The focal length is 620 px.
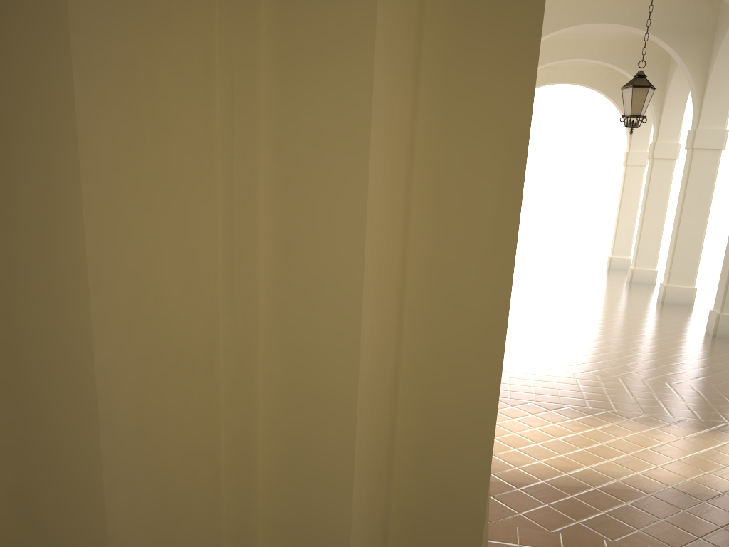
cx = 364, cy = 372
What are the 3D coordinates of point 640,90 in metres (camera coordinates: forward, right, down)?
(9.15, 4.05, -4.15)

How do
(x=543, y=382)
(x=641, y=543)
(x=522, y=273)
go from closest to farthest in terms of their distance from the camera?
(x=641, y=543), (x=543, y=382), (x=522, y=273)

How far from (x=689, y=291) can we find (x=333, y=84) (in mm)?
15564

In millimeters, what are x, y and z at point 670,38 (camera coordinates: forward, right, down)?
(13769, 6769, -7393)

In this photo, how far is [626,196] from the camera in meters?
21.7

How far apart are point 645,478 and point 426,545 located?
10.4 ft

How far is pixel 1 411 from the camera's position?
3.95 ft

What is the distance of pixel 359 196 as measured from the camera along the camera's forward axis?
5.61 feet

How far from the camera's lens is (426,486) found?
2993 millimetres

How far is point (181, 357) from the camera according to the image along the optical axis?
4.81 feet

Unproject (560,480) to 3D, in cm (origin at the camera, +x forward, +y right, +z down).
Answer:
(531, 167, 91)

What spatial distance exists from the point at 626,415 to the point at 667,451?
1012 millimetres

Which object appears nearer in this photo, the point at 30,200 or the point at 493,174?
the point at 30,200

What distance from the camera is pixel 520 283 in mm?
17462

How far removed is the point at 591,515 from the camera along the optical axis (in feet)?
15.6

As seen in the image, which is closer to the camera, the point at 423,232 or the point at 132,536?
the point at 132,536

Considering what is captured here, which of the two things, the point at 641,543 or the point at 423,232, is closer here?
the point at 423,232

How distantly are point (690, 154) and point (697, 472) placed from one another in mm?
11425

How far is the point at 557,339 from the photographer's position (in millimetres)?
10660

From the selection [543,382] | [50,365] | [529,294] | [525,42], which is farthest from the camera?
[529,294]

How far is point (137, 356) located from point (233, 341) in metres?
0.42

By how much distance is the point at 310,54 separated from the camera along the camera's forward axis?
5.38 ft

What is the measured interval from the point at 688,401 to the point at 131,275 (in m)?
7.82
